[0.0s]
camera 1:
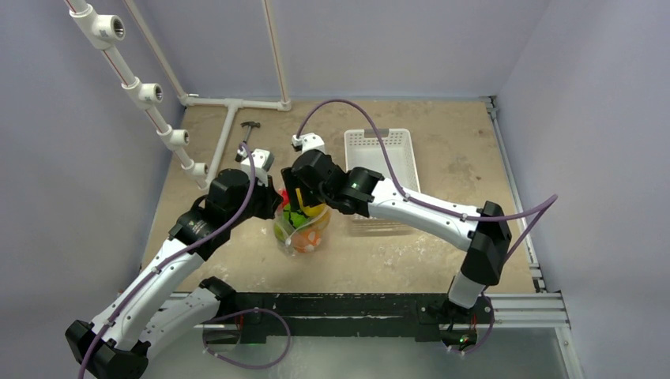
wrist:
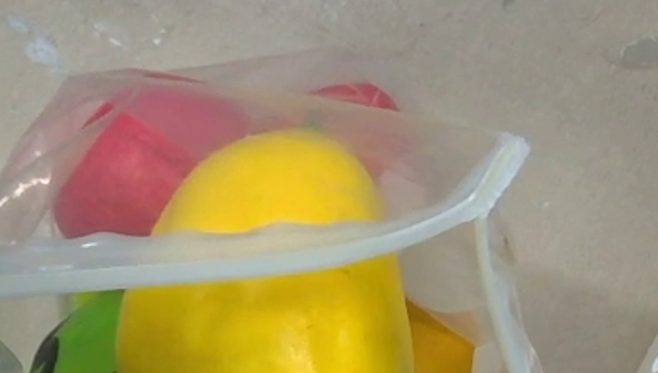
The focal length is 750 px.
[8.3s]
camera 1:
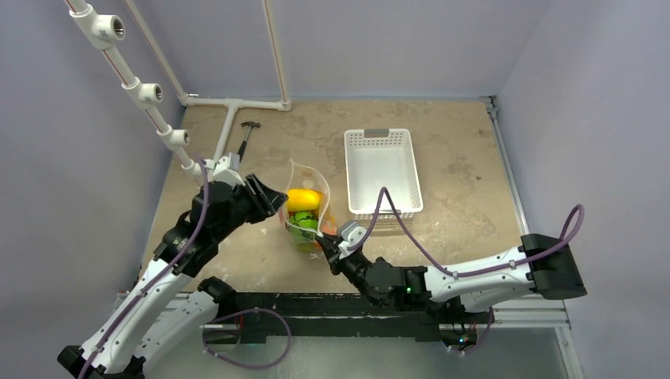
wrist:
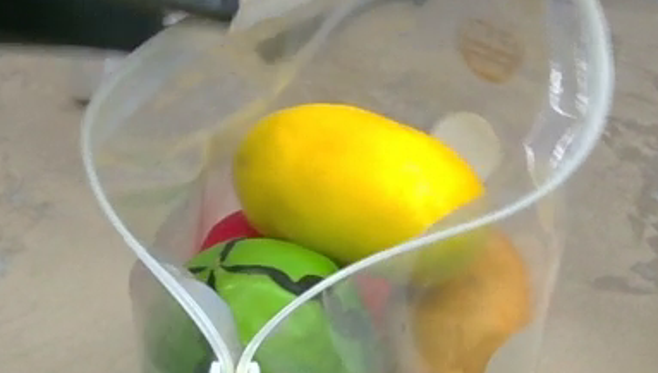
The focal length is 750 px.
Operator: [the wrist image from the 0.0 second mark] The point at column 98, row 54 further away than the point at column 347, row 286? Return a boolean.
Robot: true
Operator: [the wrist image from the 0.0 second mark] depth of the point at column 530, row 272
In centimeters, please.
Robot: 32.8 cm
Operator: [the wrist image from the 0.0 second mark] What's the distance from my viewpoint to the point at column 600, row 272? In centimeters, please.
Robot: 32.6 cm
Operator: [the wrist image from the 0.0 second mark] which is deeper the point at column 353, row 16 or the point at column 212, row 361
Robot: the point at column 353, row 16
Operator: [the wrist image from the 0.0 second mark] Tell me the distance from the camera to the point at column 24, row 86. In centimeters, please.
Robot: 35.4 cm
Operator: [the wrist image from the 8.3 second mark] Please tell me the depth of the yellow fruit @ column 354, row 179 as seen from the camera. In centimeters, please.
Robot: 24.6 cm
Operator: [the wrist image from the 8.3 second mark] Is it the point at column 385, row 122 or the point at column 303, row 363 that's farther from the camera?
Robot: the point at column 385, row 122
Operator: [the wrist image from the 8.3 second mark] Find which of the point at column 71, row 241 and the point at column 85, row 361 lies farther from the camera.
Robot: the point at column 71, row 241
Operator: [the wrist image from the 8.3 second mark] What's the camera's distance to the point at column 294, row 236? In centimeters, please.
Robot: 25.2 cm
